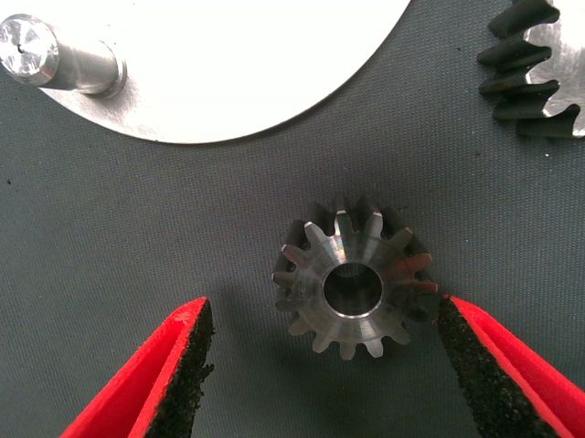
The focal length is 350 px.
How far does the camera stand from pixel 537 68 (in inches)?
3.10

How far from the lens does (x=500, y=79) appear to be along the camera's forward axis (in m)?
0.092

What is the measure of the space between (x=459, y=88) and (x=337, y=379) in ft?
0.360

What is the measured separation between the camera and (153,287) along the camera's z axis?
0.131m

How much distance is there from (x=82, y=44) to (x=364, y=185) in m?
0.086

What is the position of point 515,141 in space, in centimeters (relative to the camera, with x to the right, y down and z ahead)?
(6.8, -2.6, 10.7)

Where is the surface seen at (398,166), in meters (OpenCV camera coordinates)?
(0.033, -0.018, 0.111)

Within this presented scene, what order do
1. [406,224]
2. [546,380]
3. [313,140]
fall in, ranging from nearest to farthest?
[546,380], [406,224], [313,140]

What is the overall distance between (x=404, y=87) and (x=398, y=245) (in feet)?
0.163

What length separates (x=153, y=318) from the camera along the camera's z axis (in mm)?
135

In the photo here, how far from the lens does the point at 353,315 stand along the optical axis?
0.301 ft

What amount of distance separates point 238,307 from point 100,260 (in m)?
0.054

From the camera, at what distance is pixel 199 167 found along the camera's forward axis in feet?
0.381

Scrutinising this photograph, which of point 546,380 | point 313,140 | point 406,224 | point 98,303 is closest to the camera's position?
point 546,380

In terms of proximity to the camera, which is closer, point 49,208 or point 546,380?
point 546,380

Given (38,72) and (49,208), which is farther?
(49,208)

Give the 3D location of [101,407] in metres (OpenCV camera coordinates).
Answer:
(-0.034, 0.032, 0.060)

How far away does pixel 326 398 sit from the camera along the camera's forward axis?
0.452 ft

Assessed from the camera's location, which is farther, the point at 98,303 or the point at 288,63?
the point at 98,303

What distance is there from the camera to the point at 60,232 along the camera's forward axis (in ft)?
0.423

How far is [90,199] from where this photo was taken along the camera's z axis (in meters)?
0.124

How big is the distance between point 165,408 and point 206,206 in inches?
2.76
